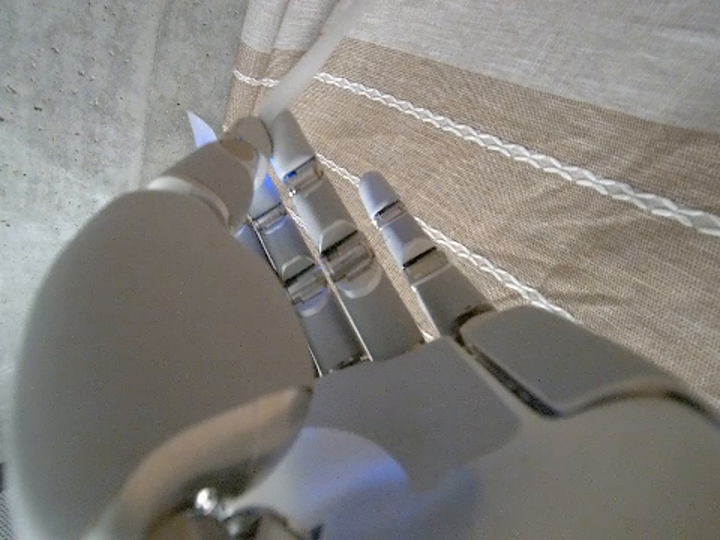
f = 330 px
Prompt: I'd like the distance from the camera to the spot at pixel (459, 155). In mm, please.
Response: 414 mm

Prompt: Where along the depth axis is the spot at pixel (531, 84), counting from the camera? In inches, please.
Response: 14.6 in

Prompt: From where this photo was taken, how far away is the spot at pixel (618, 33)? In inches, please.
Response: 13.0 in

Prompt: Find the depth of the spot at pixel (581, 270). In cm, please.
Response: 34.3 cm

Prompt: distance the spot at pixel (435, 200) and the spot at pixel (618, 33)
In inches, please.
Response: 7.7 in

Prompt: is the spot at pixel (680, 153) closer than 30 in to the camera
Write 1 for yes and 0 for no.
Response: 1

